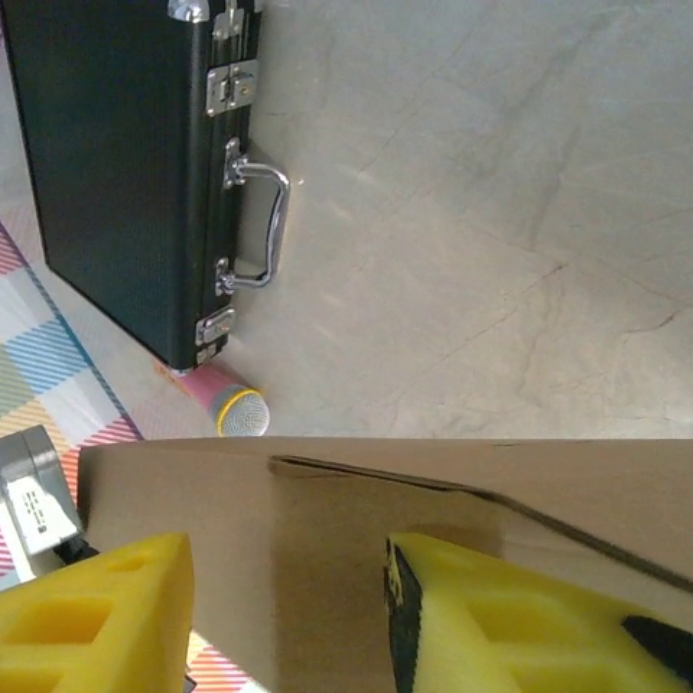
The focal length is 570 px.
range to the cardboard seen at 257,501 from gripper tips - 1.9 cm
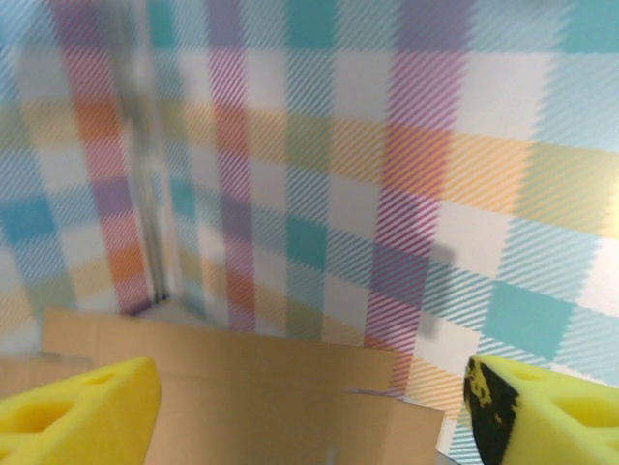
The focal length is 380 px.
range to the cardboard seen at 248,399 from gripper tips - 23.1 cm
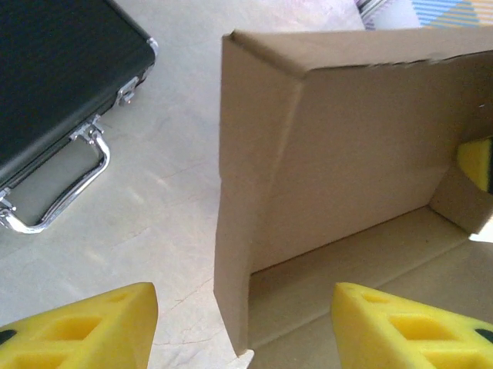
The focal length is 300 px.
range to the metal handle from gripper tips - 23.9 cm
